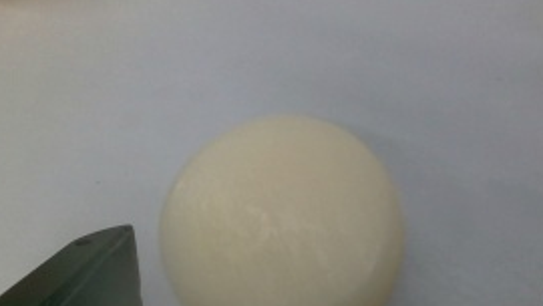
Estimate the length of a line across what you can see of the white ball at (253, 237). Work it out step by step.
Physical size ≈ 6.4 cm
Edge pixels: (159, 237), (403, 237)
Size in pixels = 403 - 159 = 244 px
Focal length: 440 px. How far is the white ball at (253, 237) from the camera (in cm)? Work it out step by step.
Depth = focal length × physical size / size in pixels = 440 × 6.4 / 244 = 11.5 cm
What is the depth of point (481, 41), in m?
0.168
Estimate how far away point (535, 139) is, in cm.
15.2
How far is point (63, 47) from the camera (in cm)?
18.8
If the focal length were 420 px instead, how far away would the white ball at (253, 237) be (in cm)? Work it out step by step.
Depth = focal length × physical size / size in pixels = 420 × 6.4 / 244 = 11.0 cm
